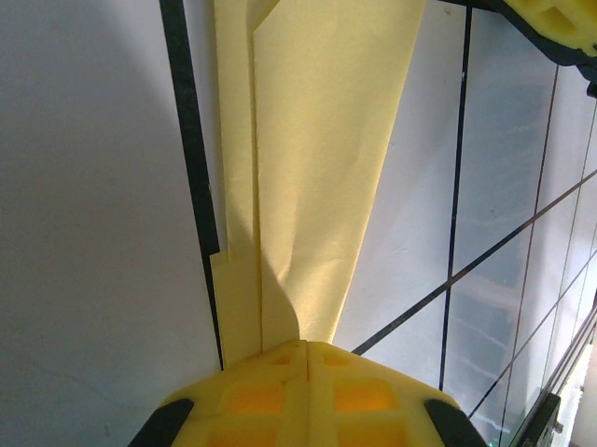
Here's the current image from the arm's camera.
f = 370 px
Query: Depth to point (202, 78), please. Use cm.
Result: 6.3 cm
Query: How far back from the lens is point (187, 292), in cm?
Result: 7.0 cm
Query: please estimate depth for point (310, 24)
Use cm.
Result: 7.5 cm
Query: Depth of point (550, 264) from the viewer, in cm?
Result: 26.1 cm
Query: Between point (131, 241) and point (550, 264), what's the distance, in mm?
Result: 290 mm
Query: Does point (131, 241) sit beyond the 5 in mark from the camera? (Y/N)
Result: N
